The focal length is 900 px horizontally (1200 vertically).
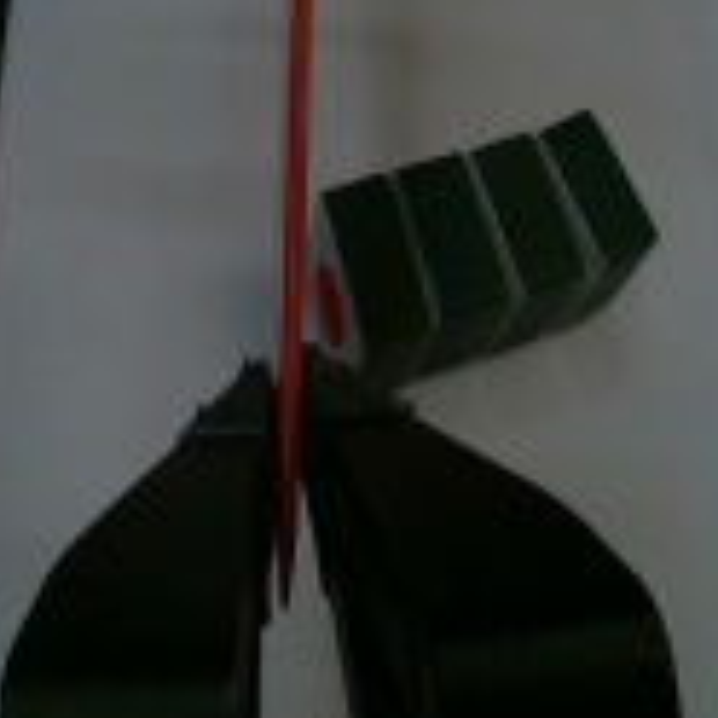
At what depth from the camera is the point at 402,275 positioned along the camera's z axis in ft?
0.764

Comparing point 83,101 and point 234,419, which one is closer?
point 234,419

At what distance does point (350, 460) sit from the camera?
0.104 m

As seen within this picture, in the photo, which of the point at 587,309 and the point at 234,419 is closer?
the point at 234,419

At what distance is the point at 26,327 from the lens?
24.1 cm

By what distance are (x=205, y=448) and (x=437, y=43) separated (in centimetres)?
21.3

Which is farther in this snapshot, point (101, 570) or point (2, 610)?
point (2, 610)

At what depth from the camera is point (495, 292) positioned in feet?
0.772

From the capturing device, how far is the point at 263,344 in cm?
25.5

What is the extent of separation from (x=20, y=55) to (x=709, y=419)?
224mm

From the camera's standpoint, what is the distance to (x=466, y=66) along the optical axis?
0.294m

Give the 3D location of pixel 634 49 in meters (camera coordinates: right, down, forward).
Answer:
(0.093, -0.079, 0.310)

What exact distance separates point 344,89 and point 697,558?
145 millimetres

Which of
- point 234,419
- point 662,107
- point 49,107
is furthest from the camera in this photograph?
point 662,107

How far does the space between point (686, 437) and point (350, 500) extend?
19.5 centimetres

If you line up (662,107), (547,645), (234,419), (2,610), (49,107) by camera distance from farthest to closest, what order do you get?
(662,107), (49,107), (2,610), (234,419), (547,645)

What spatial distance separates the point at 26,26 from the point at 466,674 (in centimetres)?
24.5

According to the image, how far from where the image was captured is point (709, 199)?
29.7 centimetres

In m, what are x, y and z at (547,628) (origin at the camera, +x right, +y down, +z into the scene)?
(0.015, 0.017, 0.078)

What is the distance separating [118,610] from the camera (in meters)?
0.077

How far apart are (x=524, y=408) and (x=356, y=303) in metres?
0.063

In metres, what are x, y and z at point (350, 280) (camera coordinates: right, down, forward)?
(-0.003, -0.015, 0.230)

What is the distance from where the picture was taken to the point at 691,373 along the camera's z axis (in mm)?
278
